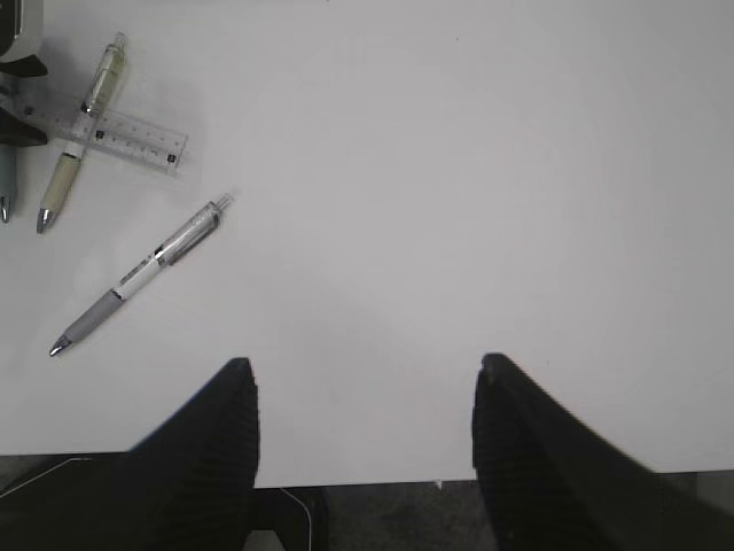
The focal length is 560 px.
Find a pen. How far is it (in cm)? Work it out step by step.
Location: (204, 220)
Endpoints: (49, 354), (232, 199)
Apparent size = √((232 − 49)² + (354 − 199)²) = 240 px
Physical size ≈ 15.0 cm
Depth = focal length × physical size / apparent size = 560 × 15.0 / 240 = 35.0 cm
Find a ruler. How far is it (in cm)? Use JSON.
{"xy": [118, 134], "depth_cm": 39.1}
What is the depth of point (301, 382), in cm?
37.2
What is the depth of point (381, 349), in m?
0.378
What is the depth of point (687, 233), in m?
0.404
